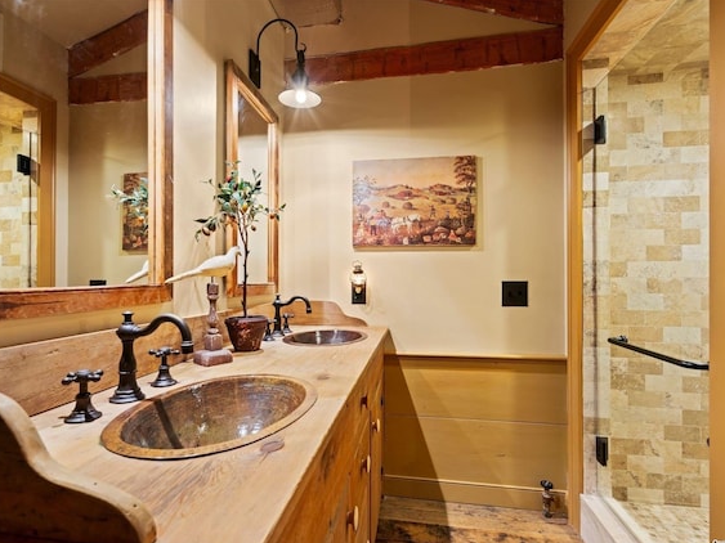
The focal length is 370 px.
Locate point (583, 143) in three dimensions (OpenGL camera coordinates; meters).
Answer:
(1.03, 0.60, -1.78)

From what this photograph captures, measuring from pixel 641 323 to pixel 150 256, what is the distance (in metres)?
2.27

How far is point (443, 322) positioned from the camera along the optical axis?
80.7 inches

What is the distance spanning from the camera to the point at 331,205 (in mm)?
2138

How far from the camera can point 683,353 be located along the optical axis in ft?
6.41

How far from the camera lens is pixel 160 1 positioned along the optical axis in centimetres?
104

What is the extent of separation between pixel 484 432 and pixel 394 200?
1.35 m

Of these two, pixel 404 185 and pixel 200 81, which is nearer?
pixel 200 81

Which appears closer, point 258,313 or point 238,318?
point 238,318

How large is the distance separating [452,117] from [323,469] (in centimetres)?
192

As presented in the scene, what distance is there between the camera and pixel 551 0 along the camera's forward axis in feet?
6.41

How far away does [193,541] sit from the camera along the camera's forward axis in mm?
374

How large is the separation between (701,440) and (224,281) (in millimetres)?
2456

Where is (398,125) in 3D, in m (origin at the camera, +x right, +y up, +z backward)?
(0.20, 0.82, -2.09)

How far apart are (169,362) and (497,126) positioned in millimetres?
1915

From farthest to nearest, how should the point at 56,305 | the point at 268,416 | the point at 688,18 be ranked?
1. the point at 688,18
2. the point at 268,416
3. the point at 56,305

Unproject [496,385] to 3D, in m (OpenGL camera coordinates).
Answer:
(0.71, -0.61, -2.00)

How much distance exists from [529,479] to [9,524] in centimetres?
218

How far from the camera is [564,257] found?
6.42ft

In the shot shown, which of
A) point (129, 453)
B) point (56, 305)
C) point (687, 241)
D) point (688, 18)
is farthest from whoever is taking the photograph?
point (687, 241)

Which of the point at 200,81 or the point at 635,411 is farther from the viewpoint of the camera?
the point at 635,411

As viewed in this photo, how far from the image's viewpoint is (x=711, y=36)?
0.92 metres

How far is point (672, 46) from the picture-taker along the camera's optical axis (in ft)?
5.96
